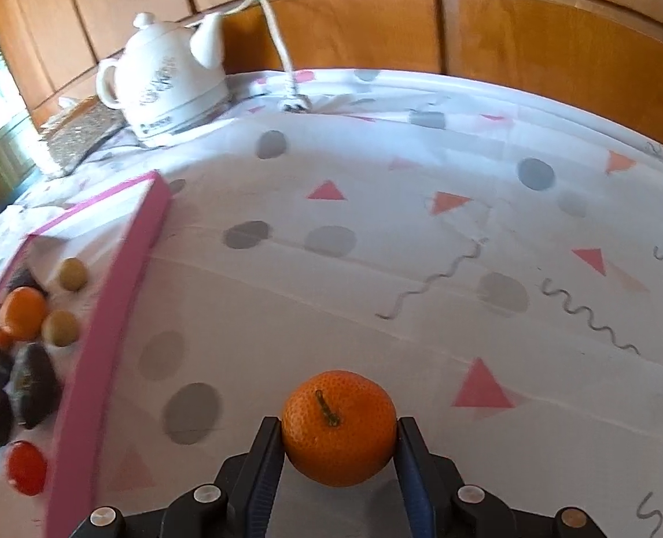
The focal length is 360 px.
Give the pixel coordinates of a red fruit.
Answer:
[25,467]

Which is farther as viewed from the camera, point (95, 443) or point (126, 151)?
point (126, 151)

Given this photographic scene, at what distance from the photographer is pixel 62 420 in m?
0.113

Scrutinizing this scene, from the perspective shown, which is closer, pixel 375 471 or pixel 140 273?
pixel 375 471

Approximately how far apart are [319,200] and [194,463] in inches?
7.15

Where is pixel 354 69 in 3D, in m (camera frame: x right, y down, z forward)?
(0.027, -0.251, 0.394)

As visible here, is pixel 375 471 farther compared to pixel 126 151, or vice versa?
pixel 126 151

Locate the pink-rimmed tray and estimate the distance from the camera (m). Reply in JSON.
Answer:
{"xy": [109, 345], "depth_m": 0.166}

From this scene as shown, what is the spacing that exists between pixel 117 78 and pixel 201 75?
0.419ft

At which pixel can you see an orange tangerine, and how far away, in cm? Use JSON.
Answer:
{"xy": [339, 428], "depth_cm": 9.7}

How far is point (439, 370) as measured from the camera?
0.481 ft

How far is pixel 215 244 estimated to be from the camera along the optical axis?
22.7 cm

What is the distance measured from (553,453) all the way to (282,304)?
0.487 ft

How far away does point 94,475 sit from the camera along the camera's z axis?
0.398ft

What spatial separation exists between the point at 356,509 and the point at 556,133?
28.8 cm

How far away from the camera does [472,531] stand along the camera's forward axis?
0.057 meters

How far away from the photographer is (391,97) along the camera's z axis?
1.189 ft

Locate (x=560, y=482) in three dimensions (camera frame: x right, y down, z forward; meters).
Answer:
(0.093, 0.080, 0.101)

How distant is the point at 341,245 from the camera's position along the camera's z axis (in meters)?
0.210

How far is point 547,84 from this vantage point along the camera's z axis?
297 mm
